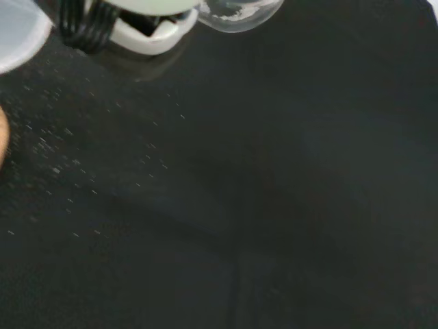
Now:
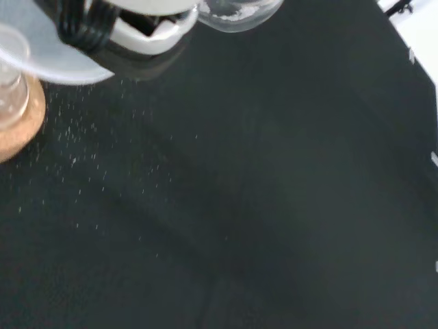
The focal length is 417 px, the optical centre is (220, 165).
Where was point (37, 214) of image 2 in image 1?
[29, 233]
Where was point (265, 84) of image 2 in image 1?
[245, 47]
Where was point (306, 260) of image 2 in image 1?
[332, 215]
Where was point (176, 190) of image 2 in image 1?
[174, 175]
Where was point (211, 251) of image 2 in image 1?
[225, 228]
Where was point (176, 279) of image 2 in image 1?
[195, 265]
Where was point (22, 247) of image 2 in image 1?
[21, 269]
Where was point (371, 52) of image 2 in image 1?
out of view
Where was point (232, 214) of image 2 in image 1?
[239, 186]
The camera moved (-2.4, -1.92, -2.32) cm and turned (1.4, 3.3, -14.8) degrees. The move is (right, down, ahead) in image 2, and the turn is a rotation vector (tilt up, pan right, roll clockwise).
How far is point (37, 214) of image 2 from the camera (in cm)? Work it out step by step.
Same point in image 1: (29, 233)
Lens distortion: small
Without the rotation = (29, 233) rotated by (-1.4, -3.3, 14.8) degrees = (-14, 190)
Disparity in x = -14 - 37 = -51 px
Pixels from centre = -14 - 220 = -234 px
Depth = (focal length · move right - pixels from centre · move ahead) / disparity = (417 · (-2.4) - (-234) · (-2.32)) / (-51) = (-1000.8 - 542.88) / (-51) = -1543.68 / (-51) = 30.3 cm
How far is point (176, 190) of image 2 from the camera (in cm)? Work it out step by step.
Same point in image 1: (174, 175)
Lens distortion: small
Without the rotation = (174, 175) rotated by (-1.4, -3.3, 14.8) degrees = (147, 170)
Disparity in x = 147 - 176 = -29 px
Pixels from centre = 147 - 220 = -73 px
Depth = (focal length · move right - pixels from centre · move ahead) / disparity = (417 · (-2.4) - (-73) · (-2.32)) / (-29) = (-1000.8 - 169.36) / (-29) = -1170.16 / (-29) = 40.4 cm
